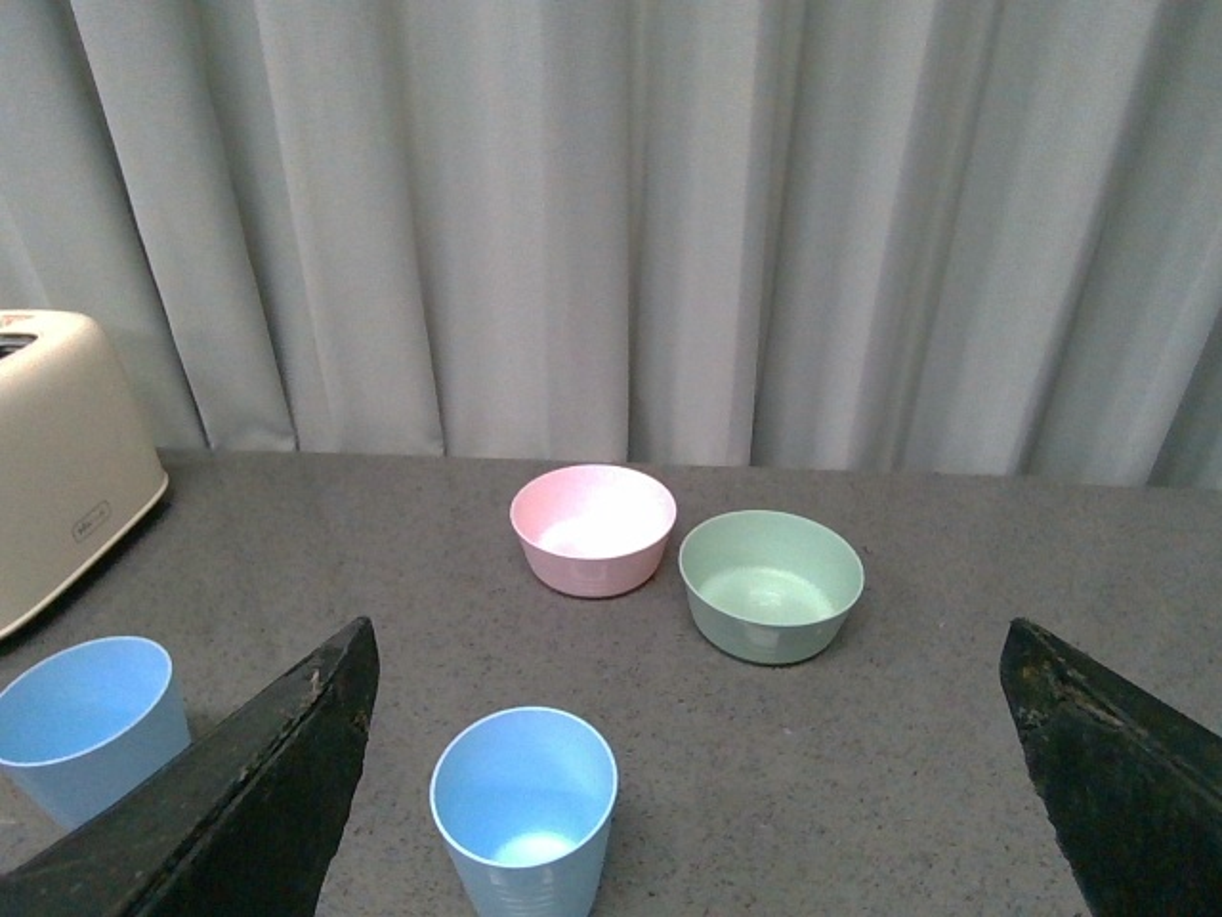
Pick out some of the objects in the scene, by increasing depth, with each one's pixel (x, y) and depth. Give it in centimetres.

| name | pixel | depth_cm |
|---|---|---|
| blue plastic cup | [522, 799] | 36.7 |
| blue plastic cup | [88, 723] | 37.9 |
| green bowl | [766, 587] | 54.1 |
| cream toaster | [81, 467] | 54.1 |
| pink bowl | [592, 530] | 60.4 |
| gray curtain | [942, 235] | 62.5 |

